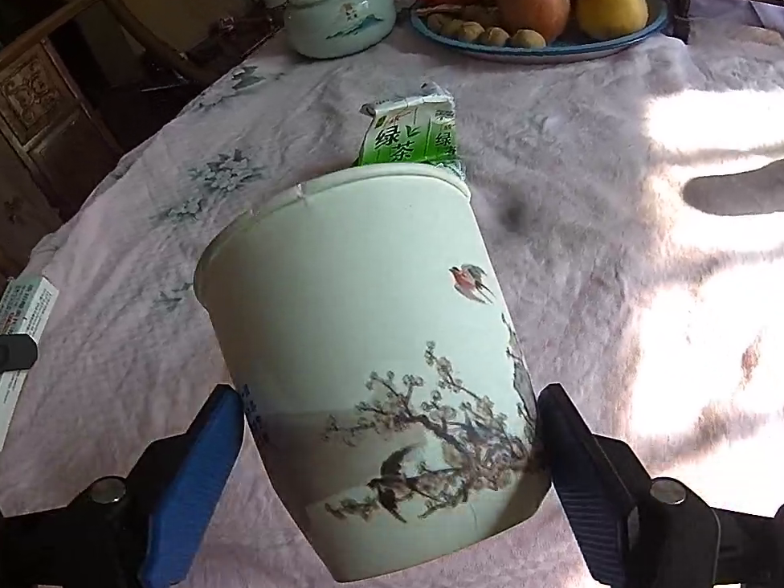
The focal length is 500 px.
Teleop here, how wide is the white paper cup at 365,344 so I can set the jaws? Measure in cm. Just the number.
6.3

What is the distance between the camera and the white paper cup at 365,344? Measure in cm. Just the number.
9.6

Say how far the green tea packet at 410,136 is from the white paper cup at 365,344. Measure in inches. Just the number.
10.8

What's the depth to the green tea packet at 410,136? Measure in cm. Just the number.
34.7

